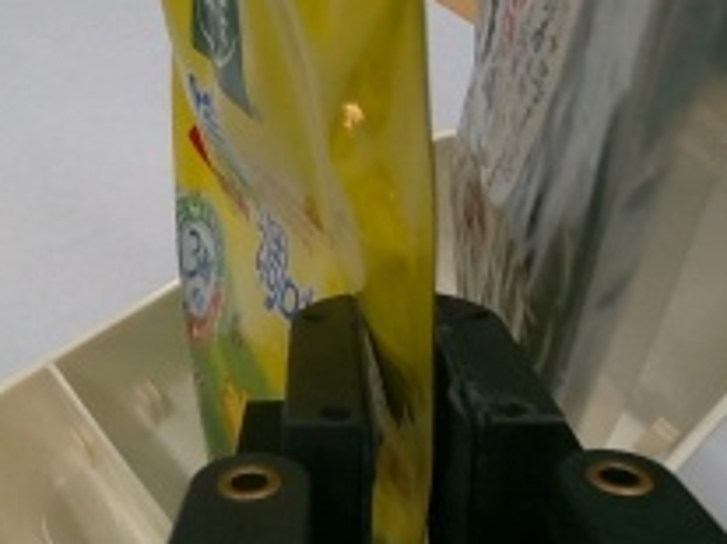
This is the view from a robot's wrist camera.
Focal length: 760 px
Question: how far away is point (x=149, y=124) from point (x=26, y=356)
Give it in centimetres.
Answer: Approximately 13.6 centimeters.

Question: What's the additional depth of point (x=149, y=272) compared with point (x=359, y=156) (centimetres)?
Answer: Point (x=149, y=272) is 21.9 centimeters farther back.

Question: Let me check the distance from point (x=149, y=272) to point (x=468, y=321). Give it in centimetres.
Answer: Around 22.4 centimeters.

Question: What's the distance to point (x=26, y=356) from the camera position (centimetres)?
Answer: Roughly 26.9 centimeters from the viewpoint.

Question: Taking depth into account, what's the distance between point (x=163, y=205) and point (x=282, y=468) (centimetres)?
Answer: roughly 26.9 centimeters

